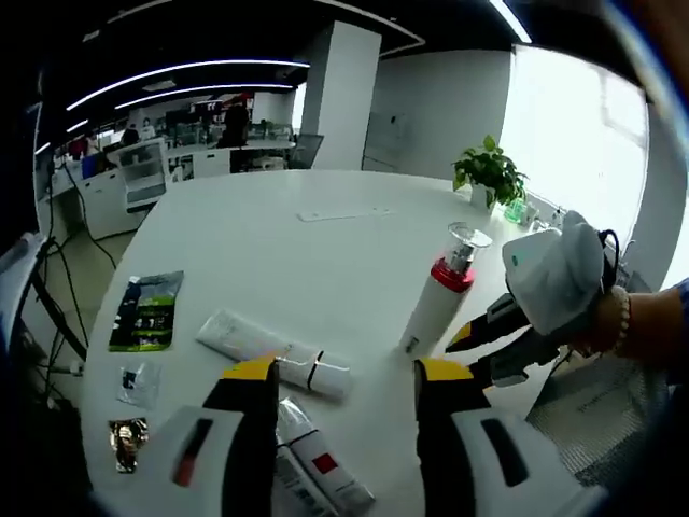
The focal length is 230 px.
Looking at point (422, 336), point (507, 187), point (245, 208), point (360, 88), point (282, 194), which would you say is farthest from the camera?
point (360, 88)

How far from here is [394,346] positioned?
0.266 metres

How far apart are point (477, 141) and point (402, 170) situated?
1.347 metres

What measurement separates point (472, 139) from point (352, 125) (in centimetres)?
157.4

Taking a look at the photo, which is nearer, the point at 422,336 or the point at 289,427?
the point at 289,427

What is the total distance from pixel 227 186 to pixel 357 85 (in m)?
2.693

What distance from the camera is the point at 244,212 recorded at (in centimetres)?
54.0

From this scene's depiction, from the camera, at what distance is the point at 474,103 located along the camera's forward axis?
2.007 m

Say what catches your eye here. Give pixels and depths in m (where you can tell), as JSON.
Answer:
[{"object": "tabletop", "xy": [323, 259], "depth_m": 0.409}, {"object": "clear-capped tube", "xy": [311, 469]}, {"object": "white tube", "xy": [275, 350], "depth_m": 0.210}]

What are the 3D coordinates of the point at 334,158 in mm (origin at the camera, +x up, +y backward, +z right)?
(1357, -2874, -191)

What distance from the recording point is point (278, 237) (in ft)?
1.492

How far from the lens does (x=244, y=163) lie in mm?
2602

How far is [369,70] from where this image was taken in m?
2.307

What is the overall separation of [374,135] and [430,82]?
4.767 feet

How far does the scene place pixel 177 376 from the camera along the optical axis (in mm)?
171

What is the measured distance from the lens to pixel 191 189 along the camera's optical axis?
26.93 inches

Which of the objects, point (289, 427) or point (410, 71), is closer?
point (289, 427)

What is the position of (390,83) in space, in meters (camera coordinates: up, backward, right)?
(3.081, -3.067, 0.736)
